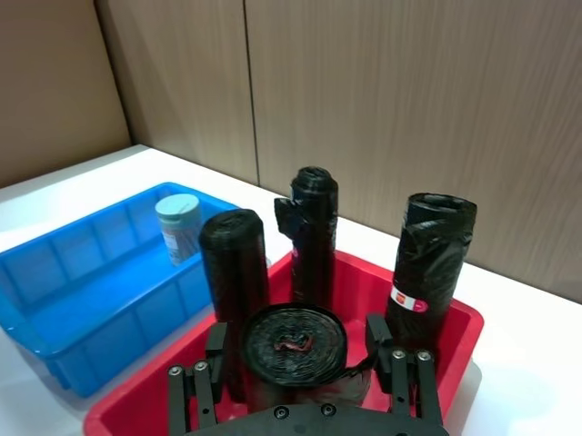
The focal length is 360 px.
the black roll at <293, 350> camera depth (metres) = 0.146
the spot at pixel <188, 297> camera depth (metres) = 0.358
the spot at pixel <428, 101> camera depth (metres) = 0.391
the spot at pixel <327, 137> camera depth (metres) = 0.496
